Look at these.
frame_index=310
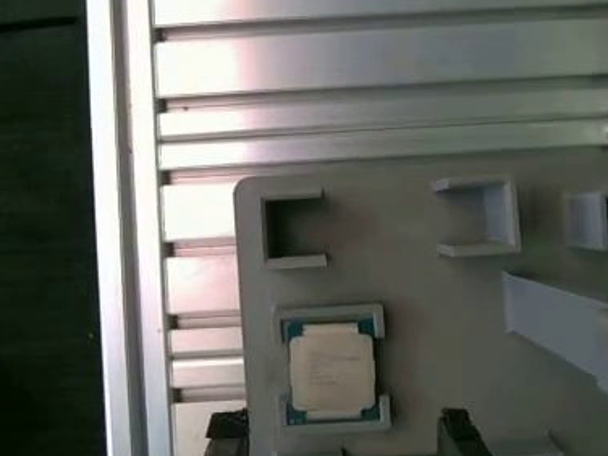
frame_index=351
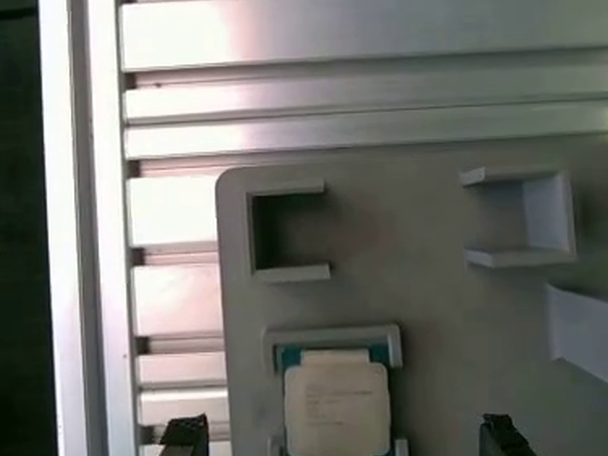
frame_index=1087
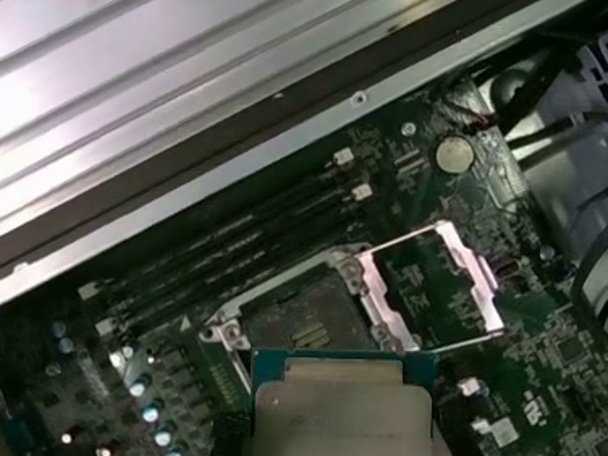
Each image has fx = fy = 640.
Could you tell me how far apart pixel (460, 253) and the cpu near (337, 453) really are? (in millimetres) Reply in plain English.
Close to 167 millimeters.
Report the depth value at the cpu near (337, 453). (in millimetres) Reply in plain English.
Its depth is about 156 millimeters.
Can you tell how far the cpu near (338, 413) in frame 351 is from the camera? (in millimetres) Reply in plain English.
Somewhere near 269 millimeters.
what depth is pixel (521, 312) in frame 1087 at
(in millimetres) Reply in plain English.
351 millimeters, roughly.
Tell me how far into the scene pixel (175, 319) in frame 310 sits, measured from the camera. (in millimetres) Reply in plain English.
Depth: 360 millimeters.
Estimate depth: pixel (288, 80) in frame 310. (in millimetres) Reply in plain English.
It's roughly 352 millimeters from the lens.
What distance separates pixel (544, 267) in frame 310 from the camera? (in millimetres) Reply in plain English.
Its depth is about 348 millimeters.
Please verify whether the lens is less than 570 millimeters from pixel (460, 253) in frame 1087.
Yes
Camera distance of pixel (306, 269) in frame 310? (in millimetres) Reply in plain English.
It's roughly 348 millimeters from the lens.
